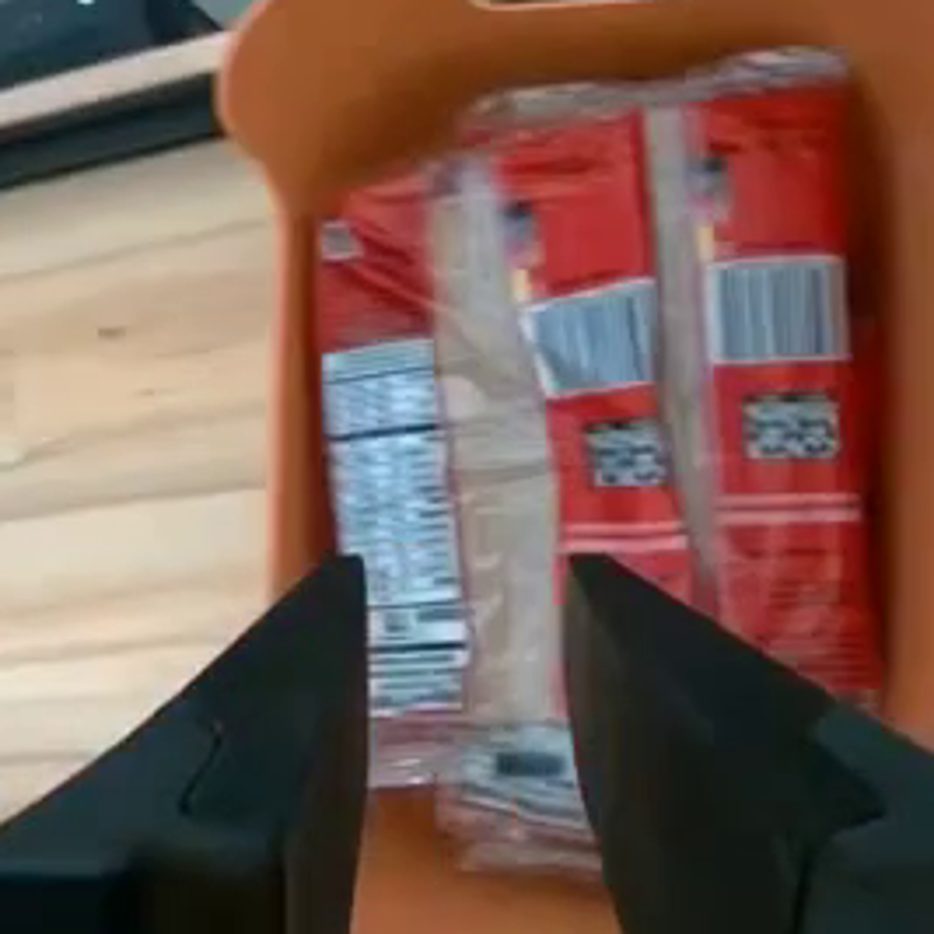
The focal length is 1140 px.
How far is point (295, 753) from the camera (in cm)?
6.7
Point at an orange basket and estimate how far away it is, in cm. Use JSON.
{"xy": [372, 50], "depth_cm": 32.7}
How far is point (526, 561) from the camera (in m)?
0.31
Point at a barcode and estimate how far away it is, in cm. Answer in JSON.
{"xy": [771, 295], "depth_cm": 30.0}
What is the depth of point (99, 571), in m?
0.44
